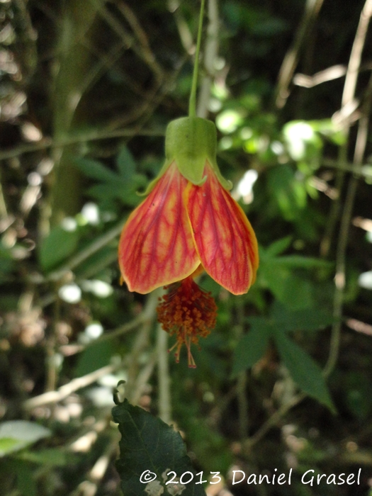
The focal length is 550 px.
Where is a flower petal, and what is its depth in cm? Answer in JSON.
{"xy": [159, 237], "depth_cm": 11.3}
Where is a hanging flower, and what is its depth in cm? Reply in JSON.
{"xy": [189, 234], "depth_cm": 11.3}
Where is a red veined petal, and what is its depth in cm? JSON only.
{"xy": [222, 234], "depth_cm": 11.2}
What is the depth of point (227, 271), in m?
0.11
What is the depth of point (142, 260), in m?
0.11
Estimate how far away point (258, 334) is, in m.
0.16
